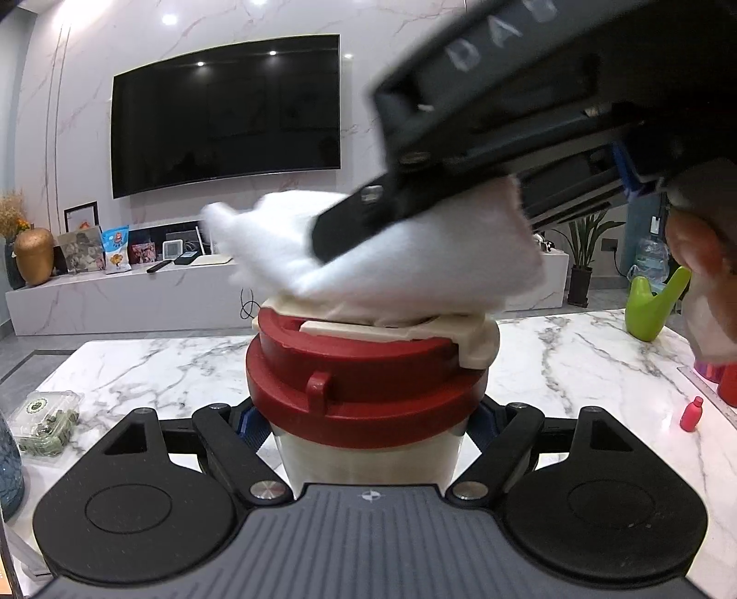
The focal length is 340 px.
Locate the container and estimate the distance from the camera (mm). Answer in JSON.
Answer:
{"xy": [369, 406], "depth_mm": 93}

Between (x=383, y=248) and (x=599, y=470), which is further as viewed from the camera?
(x=383, y=248)

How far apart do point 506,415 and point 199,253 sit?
1834mm

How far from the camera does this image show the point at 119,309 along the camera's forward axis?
144.7 cm

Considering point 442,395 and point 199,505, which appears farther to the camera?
point 442,395

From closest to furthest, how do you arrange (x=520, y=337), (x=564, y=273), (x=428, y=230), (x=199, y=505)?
(x=199, y=505) < (x=428, y=230) < (x=520, y=337) < (x=564, y=273)

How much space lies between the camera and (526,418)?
96 mm

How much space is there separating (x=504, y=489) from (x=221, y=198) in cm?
186.8

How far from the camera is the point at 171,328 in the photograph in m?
1.527

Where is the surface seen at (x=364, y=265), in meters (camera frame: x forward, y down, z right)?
(0.097, -0.012, -0.002)

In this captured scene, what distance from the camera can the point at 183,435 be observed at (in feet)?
0.301

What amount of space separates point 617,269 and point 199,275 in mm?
2713

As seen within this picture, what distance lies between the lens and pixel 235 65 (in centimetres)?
130.6

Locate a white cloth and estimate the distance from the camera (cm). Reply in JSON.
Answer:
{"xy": [392, 258], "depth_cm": 9.4}

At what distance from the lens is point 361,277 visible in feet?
0.321

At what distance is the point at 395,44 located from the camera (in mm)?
1455

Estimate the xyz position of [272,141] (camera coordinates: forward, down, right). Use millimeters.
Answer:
(1491, -819, -475)

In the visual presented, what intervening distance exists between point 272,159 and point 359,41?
80.9 centimetres

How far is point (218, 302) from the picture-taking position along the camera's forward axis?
4.970ft
